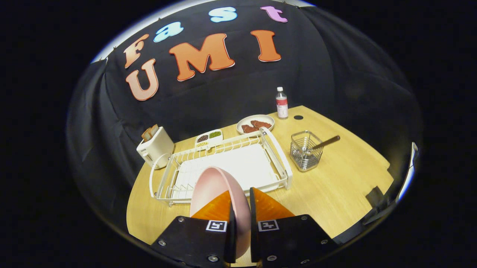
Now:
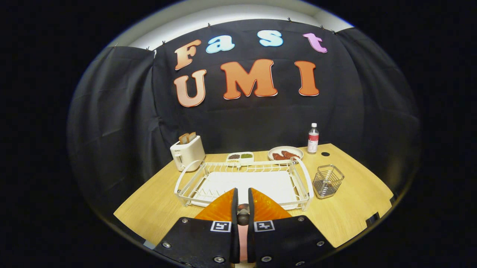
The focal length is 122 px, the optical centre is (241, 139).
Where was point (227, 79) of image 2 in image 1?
[178, 61]
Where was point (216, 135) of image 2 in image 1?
[180, 120]
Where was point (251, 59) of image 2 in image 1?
[201, 37]
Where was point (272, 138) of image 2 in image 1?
[238, 110]
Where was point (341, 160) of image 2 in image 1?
[317, 123]
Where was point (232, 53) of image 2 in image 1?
[181, 35]
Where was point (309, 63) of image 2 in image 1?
[267, 31]
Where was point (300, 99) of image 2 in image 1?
[261, 66]
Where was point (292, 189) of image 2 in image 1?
[269, 165]
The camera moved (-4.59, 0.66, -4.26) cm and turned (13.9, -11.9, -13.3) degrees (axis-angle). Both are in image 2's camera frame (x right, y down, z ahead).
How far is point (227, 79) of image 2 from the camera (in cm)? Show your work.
In image 1: (178, 61)
Lens distortion: too large to triangulate
Estimated depth ≈ 68.2 cm
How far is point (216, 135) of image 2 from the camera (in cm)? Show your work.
In image 1: (180, 120)
Lens distortion: too large to triangulate
Estimated depth ≈ 82.8 cm
